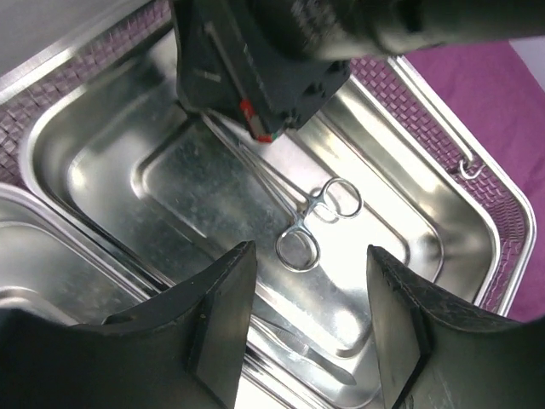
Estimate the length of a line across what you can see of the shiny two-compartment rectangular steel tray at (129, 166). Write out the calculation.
Physical size ≈ 26.4 cm
Edges: (27, 135), (517, 284)
Apparent size = sqrt((517 - 27)^2 + (284 - 135)^2) = 512 px
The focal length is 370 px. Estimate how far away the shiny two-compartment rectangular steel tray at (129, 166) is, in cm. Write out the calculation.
Depth = focal length * physical size / apparent size = 370 * 26.4 / 512 = 19.1 cm
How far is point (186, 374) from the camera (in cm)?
6.8
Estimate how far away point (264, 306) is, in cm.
21.7
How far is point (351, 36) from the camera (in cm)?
10.7
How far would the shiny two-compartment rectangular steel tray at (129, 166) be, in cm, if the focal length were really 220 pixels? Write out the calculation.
Depth = focal length * physical size / apparent size = 220 * 26.4 / 512 = 11.3 cm
